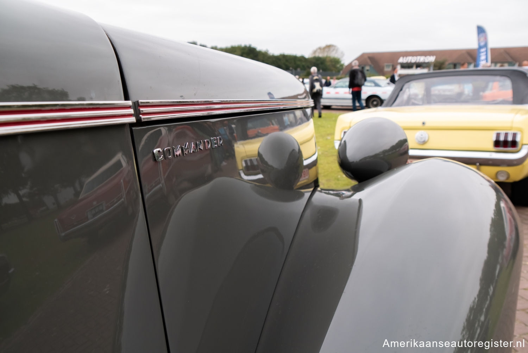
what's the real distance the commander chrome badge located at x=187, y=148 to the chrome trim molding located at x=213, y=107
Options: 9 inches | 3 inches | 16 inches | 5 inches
5 inches

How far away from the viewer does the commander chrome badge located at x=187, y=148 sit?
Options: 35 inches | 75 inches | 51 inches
35 inches

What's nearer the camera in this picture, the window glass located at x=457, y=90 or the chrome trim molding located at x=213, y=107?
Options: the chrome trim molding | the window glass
the chrome trim molding

